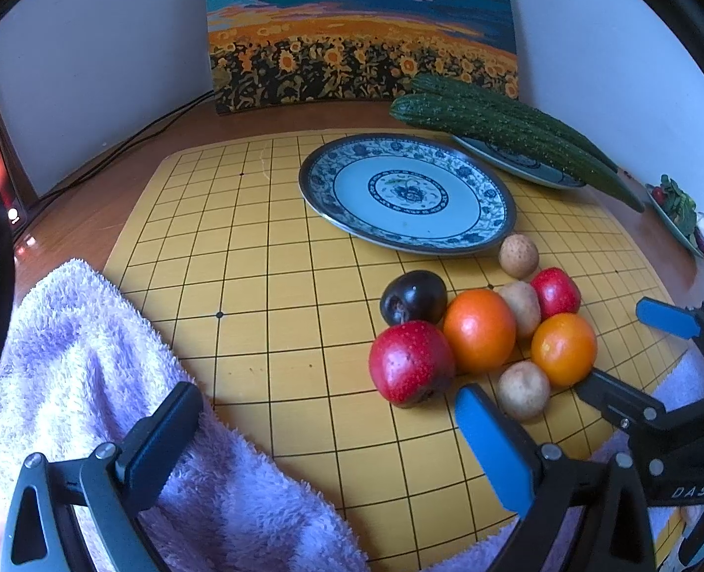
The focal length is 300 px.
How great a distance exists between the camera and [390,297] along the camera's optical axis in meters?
0.125

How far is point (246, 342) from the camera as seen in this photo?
0.414 ft

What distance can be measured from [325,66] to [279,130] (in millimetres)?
147

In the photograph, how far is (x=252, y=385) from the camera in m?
0.114

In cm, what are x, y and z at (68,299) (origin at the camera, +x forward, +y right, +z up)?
(11.5, -16.0, -0.5)

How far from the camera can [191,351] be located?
12.1 centimetres

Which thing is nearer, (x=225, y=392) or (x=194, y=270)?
(x=225, y=392)

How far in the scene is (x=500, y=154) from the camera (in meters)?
0.260

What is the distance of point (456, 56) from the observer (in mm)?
350

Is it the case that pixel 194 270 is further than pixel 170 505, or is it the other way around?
pixel 194 270

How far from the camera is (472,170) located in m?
0.218

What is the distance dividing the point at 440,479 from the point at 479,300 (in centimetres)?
7.1

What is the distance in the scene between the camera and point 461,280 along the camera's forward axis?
0.156 meters

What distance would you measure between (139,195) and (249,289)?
0.565ft

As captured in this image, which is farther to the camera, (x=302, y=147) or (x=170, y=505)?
(x=302, y=147)

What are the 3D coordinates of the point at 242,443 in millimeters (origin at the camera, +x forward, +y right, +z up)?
(90, -37, -55)

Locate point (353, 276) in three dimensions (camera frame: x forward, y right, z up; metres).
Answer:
(0.154, 0.001, 0.005)

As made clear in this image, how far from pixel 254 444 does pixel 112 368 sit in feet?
0.244

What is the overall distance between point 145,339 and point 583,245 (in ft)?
0.974

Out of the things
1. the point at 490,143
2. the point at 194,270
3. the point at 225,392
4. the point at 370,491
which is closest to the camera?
the point at 370,491

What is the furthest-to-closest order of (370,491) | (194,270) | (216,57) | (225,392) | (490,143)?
(216,57) → (490,143) → (194,270) → (225,392) → (370,491)

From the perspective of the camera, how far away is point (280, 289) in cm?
14.6

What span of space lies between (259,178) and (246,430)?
181mm
